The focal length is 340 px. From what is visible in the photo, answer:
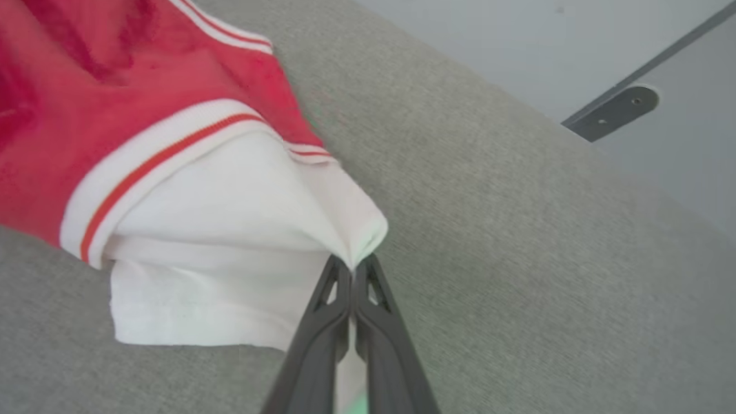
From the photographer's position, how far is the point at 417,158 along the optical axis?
0.211 meters

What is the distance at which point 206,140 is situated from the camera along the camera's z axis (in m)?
0.112

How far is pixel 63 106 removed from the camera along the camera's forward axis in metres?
0.122

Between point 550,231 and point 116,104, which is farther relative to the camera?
point 550,231

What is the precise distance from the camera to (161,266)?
5.35 inches

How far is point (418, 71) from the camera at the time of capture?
238 mm

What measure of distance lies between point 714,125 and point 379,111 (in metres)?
0.422

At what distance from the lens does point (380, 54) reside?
23.3 cm

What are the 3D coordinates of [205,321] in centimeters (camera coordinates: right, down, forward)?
(-6.9, 4.9, 14.1)

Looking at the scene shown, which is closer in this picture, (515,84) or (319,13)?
(319,13)

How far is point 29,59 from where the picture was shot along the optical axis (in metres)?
0.128

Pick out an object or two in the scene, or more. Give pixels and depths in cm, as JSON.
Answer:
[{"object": "garment", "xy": [12, 77], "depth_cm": 12.9}]

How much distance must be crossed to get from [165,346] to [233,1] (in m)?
0.209

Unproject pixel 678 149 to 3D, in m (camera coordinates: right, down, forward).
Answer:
(0.387, -0.071, 0.433)

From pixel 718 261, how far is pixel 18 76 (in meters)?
0.440

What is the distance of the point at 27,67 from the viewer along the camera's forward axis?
12.7 cm

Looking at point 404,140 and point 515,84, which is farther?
point 515,84

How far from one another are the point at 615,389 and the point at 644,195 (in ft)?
0.462
